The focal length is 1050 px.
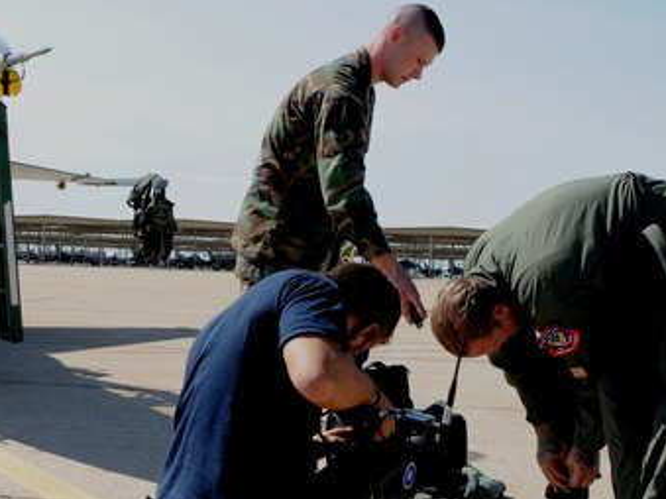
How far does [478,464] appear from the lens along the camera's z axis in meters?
5.72

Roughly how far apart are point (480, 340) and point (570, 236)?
20.1 inches

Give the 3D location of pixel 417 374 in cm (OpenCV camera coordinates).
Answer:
(75, 115, 991)

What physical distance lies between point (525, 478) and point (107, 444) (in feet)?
7.05

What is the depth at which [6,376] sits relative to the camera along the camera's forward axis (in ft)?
26.0

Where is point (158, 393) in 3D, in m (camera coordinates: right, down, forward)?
(-1.26, 1.04, 7.48)

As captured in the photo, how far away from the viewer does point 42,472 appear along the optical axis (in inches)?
186

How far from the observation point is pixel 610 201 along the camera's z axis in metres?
3.83

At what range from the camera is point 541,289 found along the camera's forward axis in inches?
144

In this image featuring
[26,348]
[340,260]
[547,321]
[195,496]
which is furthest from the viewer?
[26,348]

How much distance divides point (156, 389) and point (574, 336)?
15.1 feet

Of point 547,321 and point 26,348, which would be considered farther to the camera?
point 26,348

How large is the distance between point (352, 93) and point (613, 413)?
146 centimetres

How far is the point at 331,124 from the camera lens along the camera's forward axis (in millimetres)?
3963

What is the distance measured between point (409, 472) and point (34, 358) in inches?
281

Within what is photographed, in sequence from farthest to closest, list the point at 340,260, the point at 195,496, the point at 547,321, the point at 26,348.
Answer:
the point at 26,348, the point at 340,260, the point at 547,321, the point at 195,496

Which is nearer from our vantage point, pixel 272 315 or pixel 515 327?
pixel 272 315

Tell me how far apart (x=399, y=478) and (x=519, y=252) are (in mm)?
1262

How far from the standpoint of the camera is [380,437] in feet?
8.99

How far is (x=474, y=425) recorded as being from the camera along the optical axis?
6.95m

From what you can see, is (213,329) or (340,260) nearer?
(213,329)

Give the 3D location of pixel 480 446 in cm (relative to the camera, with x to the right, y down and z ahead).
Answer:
(82, 113, 624)

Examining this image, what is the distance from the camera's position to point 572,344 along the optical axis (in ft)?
12.0
